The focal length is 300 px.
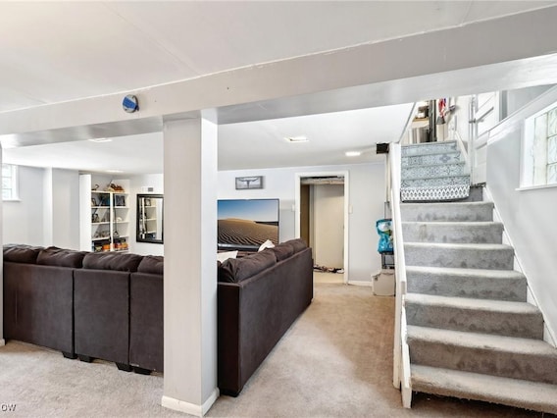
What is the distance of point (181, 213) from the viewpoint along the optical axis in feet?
6.23

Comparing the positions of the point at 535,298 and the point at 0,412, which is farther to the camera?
the point at 535,298

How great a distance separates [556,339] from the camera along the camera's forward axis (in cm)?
204

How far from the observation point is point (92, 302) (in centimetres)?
248

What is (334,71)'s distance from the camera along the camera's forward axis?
1377 mm

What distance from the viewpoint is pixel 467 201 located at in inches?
135

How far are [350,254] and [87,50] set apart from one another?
463 cm

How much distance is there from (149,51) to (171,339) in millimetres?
1680

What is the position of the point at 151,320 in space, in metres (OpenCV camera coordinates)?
(-0.97, 0.85, 2.29)

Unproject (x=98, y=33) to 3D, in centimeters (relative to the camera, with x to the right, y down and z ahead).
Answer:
(-75, -73, 124)

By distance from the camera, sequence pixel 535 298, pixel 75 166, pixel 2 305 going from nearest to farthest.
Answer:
pixel 535 298
pixel 2 305
pixel 75 166

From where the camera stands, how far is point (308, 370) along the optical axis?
94.9 inches

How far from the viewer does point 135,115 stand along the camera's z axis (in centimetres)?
184

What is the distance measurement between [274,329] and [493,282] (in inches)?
73.3

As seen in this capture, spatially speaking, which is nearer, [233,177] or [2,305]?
[2,305]

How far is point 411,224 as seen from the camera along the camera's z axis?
304 centimetres

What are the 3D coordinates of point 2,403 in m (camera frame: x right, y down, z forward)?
(-1.81, 1.28, 1.96)

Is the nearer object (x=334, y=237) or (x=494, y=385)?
(x=494, y=385)

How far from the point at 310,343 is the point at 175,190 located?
6.42ft

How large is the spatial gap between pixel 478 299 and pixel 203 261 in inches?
86.1

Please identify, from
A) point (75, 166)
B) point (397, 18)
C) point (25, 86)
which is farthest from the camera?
point (75, 166)

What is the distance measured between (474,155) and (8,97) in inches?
176

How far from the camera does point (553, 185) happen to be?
81.0 inches
